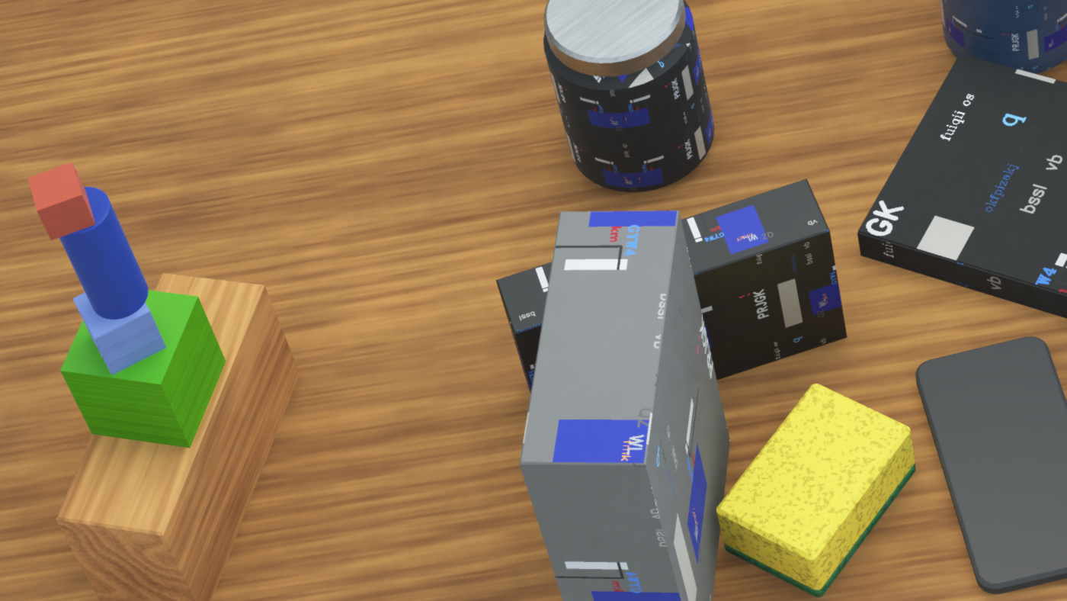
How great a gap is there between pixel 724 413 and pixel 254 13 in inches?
17.01

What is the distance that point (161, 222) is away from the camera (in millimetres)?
1776

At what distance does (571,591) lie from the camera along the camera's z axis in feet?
4.83

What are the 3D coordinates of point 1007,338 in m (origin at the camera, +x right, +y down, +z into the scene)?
(0.250, 0.020, 1.621)

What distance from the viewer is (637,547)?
4.698 ft

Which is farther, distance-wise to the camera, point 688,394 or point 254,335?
point 254,335

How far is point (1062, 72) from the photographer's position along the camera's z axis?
5.659 feet

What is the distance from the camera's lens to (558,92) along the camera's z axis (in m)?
1.69

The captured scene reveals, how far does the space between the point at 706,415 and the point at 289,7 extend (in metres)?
0.47

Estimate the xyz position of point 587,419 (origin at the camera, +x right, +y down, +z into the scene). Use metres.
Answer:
(0.024, 0.054, 1.396)

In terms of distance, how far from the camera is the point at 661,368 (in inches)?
55.69

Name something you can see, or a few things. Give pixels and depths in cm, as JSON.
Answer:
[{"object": "phone", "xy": [1003, 457], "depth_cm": 156.6}, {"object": "cube", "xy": [61, 200], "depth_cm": 144.6}]

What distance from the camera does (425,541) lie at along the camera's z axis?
1.61 metres

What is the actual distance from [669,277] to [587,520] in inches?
4.73

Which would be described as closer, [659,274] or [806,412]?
[659,274]

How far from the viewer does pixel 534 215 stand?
1730 mm

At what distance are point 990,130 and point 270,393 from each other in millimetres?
417

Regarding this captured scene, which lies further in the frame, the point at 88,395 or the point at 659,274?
the point at 88,395
